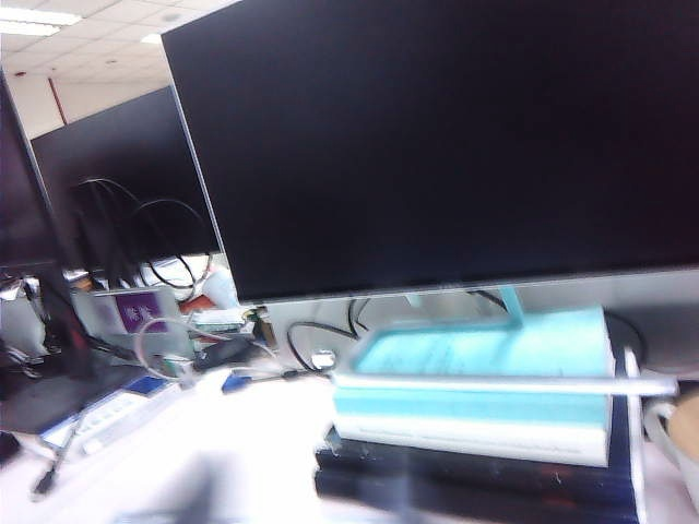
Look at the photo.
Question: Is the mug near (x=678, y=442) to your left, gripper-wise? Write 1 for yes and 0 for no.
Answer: 0

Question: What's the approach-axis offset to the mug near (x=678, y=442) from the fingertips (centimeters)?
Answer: 18.2 cm more.

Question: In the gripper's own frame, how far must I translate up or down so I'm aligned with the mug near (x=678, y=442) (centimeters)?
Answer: Move the gripper 22.0 cm down.

